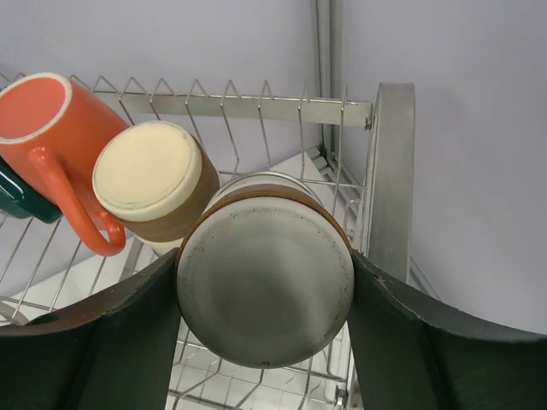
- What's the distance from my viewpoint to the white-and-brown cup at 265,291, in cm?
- 11.7 cm
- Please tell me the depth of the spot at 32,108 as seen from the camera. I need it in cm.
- 20.0 cm
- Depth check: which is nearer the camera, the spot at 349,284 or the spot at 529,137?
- The spot at 349,284
